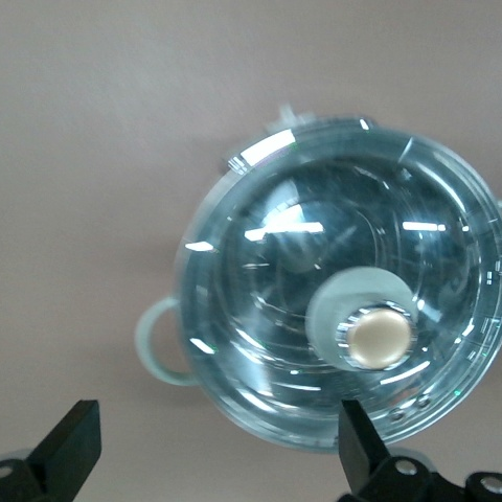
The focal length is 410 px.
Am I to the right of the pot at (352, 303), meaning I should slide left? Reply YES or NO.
NO
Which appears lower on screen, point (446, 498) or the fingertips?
In the image, point (446, 498) appears lower than the fingertips.
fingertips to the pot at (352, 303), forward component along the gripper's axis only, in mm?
The pot at (352, 303): 86 millimetres.
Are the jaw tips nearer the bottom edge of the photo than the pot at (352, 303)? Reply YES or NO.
YES.
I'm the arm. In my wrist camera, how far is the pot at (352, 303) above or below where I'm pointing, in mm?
Moving 25 millimetres up aligns it.
